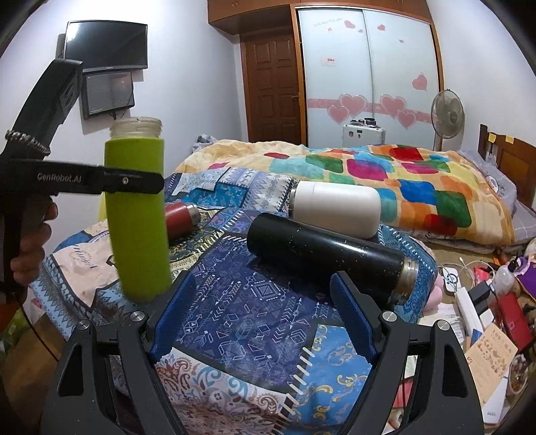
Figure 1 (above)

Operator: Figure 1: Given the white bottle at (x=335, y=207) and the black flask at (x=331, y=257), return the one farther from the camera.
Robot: white bottle
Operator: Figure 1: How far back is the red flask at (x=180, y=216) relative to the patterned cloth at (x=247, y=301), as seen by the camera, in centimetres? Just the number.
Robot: 11.5
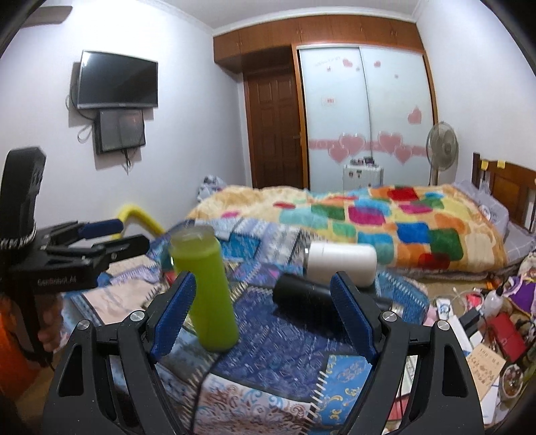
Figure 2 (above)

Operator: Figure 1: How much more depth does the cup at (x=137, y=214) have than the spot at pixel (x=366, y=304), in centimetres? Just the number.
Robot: 6.8
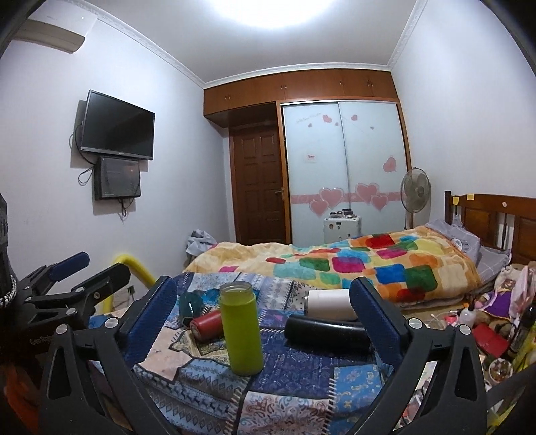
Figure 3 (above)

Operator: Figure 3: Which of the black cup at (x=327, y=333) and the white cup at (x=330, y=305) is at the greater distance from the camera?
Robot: white cup
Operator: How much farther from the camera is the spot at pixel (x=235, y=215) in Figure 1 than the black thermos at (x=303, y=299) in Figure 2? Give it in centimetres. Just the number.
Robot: 13.0
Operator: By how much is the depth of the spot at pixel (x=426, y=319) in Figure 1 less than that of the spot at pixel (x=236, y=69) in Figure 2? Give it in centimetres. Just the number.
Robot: 202.4
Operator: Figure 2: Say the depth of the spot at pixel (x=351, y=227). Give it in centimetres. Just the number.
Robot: 71.6
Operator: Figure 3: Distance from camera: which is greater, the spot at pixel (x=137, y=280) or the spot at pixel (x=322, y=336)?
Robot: spot at pixel (x=137, y=280)
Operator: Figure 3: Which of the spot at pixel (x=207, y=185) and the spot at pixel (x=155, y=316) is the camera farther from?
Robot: spot at pixel (x=207, y=185)
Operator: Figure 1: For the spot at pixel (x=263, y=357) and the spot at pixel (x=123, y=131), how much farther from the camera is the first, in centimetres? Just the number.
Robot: 3.3
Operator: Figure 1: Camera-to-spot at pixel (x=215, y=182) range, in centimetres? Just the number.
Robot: 66.2
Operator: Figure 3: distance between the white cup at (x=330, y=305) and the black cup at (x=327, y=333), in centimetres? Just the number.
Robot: 9.9
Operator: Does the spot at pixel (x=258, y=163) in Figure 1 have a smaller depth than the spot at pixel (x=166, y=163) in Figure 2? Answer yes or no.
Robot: Yes.
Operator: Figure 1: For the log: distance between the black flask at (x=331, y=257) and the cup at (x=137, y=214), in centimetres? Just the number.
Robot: 18.7
